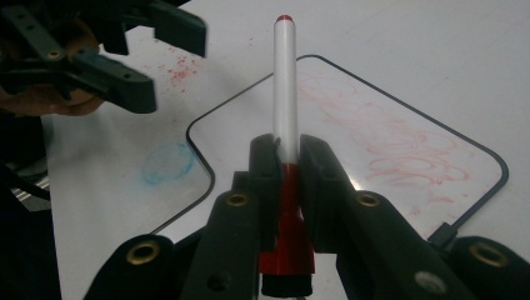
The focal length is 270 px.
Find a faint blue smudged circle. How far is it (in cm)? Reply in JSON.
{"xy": [168, 165], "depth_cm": 23.8}
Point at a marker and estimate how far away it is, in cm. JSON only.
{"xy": [285, 265], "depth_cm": 8.7}
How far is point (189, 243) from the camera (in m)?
0.068
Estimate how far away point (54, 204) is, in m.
0.238
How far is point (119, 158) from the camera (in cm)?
25.6
